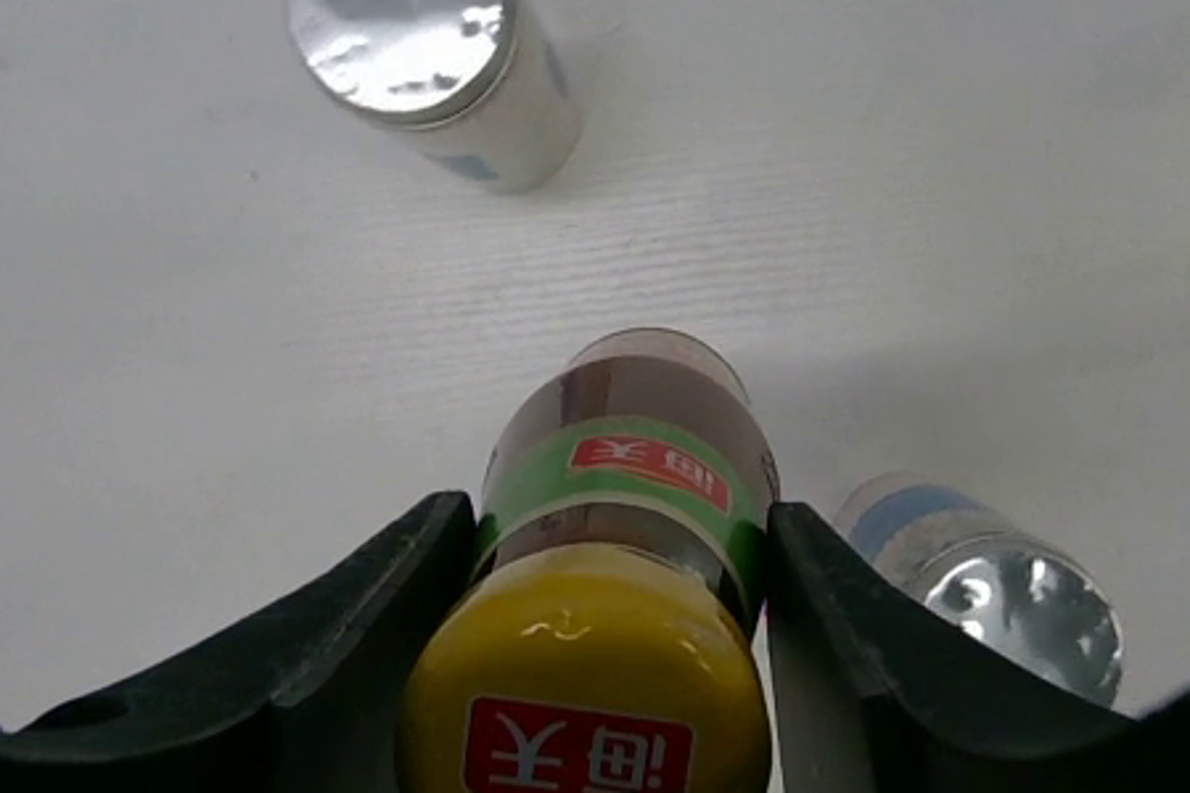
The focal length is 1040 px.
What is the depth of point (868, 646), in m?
0.090
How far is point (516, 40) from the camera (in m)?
0.268
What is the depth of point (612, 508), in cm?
11.6
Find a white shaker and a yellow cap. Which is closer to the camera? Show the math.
White shaker: at (416, 27), depth ≈ 25.9 cm
Yellow cap: at (580, 733), depth ≈ 8.9 cm
Comparison: 8.9 < 25.9
Answer: yellow cap
